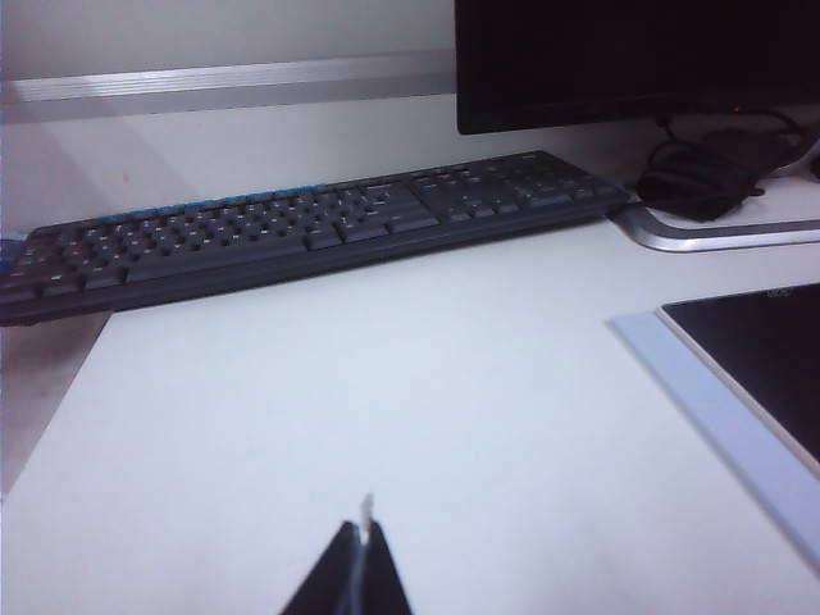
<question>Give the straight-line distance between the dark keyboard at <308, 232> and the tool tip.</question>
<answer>31.6 cm</answer>
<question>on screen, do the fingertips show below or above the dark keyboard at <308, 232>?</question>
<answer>below</answer>
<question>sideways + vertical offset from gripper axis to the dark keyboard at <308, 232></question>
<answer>left by 7.0 cm, then down by 6.5 cm</answer>
